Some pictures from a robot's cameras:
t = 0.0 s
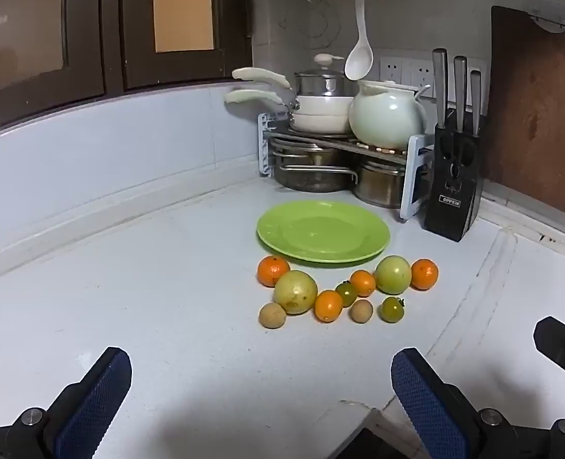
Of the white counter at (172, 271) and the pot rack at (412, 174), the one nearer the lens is the white counter.
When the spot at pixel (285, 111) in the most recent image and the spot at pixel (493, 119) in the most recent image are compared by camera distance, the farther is the spot at pixel (285, 111) in the most recent image.
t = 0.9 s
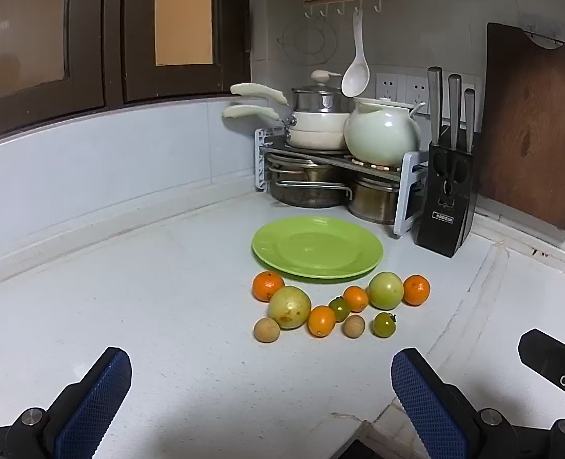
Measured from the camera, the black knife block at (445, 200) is 52 centimetres away.
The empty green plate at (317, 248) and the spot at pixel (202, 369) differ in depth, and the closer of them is the spot at pixel (202, 369).
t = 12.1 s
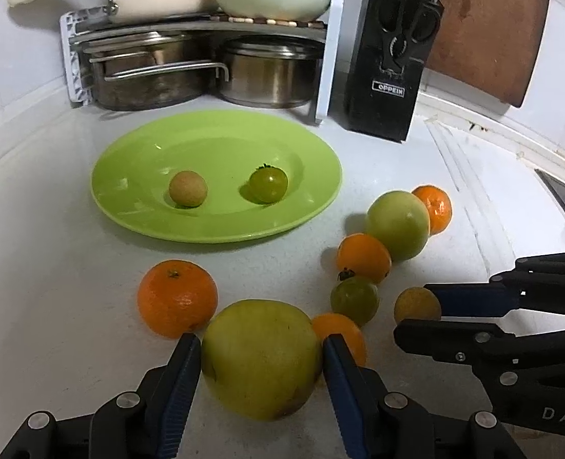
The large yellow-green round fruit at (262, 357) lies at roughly 10 centimetres from the camera.
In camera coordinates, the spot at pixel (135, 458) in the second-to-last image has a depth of 20 centimetres.
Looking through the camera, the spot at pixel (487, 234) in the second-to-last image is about 62 centimetres away.
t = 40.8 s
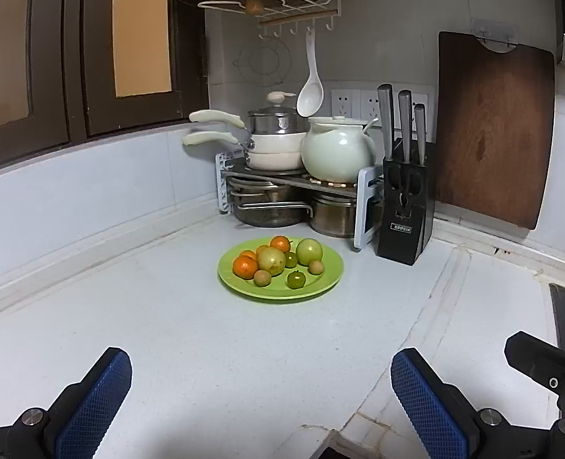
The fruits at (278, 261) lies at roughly 53 centimetres from the camera.
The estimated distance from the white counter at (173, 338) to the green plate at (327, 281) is 26 centimetres.
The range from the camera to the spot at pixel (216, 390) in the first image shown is 26 centimetres.
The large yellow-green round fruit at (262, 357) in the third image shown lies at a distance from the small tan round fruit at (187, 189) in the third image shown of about 15 centimetres.
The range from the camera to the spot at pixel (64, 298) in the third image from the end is 39 centimetres.
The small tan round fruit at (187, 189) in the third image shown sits 22 centimetres from the camera.
